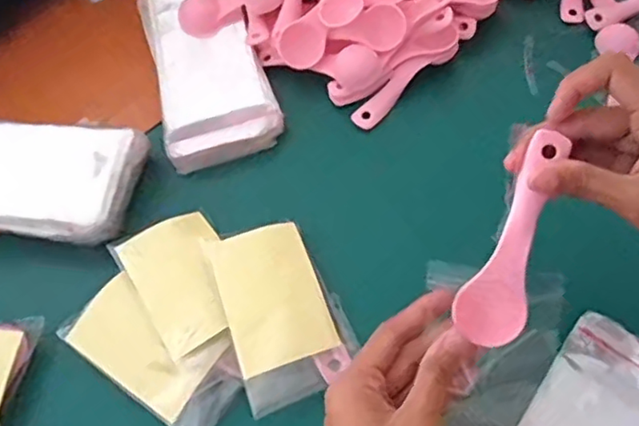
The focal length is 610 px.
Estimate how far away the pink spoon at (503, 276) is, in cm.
30.5
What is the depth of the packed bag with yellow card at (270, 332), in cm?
38.8
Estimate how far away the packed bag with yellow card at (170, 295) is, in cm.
39.7
